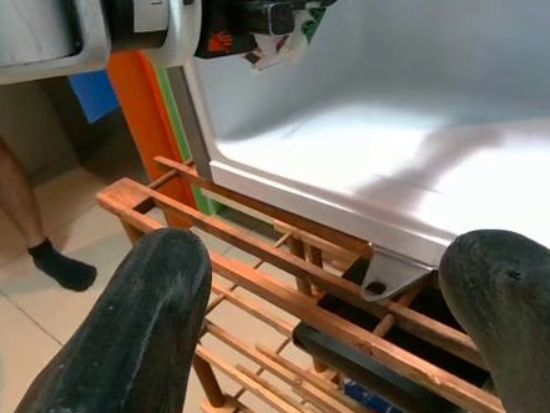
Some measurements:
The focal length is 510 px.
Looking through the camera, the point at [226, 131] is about 42.5 centimeters away.
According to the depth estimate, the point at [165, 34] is 21.5 centimeters from the camera.
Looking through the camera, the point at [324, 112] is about 44.7 centimeters away.
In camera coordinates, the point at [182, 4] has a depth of 20.5 centimeters.
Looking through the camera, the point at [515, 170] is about 33.0 centimeters away.
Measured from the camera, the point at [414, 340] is 30.9 centimeters away.
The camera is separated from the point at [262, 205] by 43.0 centimeters.
